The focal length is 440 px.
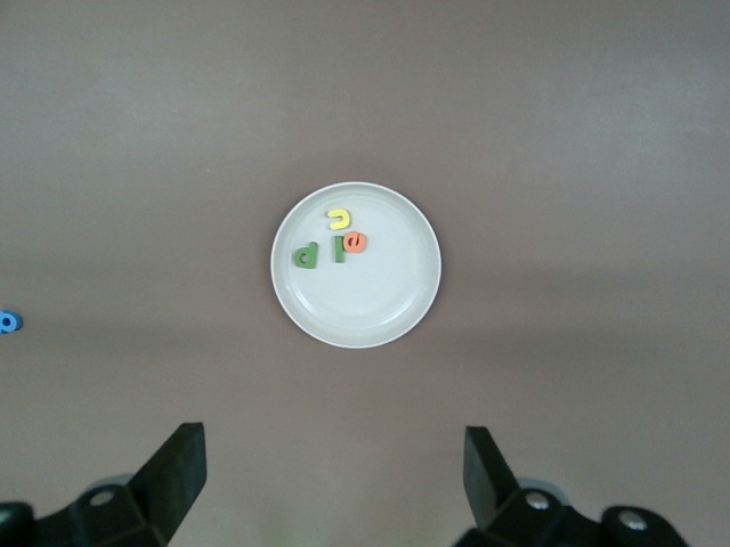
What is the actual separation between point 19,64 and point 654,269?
0.774 meters

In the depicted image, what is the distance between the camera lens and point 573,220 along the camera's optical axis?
522 millimetres

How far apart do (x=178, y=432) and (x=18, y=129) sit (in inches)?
21.45

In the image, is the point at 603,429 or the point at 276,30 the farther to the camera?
the point at 603,429

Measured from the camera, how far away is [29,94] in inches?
19.50

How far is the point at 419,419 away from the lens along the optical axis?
581 mm

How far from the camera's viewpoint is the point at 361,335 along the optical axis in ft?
1.785

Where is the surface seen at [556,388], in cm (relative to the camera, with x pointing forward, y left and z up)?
(56.8, -24.3, -14.6)

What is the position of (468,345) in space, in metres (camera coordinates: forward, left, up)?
(0.557, -0.127, -0.089)

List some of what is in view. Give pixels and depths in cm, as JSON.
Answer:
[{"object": "table", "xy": [570, 137], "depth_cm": 50.2}, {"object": "beige plate", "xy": [378, 309], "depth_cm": 54.5}]

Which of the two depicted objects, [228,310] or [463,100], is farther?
[228,310]

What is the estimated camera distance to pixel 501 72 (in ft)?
1.597

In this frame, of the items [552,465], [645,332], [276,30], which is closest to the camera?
[276,30]

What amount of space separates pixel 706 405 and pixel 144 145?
0.774 meters

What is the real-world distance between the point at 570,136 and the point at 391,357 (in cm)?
33.7

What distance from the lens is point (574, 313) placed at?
1.795ft

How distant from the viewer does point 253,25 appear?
1.569 ft

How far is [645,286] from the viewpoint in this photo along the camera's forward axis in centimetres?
53.9
